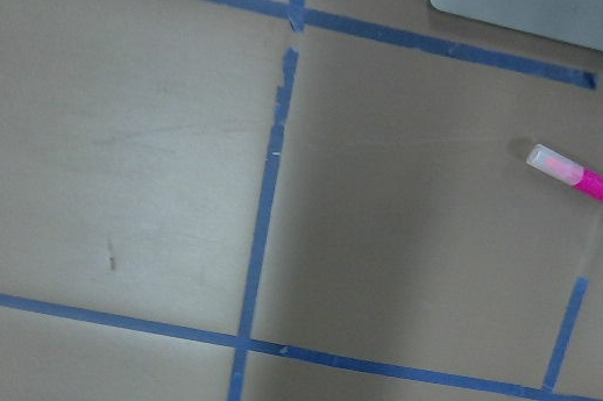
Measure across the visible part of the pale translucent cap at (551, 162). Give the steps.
True span ≈ 4.0 cm
Opposite edges: (531, 152), (581, 178)
Span in the image = √((581 − 531)² + (178 − 152)²) = 56 px
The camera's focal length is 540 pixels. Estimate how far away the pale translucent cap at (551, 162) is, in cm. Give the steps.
Distance = focal length × true span ÷ span in the image = 540 × 4.0 ÷ 56 = 38.6 cm
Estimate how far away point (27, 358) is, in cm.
42.1
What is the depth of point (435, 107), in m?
0.377
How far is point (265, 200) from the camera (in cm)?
39.2
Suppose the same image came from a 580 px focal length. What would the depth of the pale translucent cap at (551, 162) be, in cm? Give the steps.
Distance = focal length × true span ÷ span in the image = 580 × 4.0 ÷ 56 = 41.4 cm
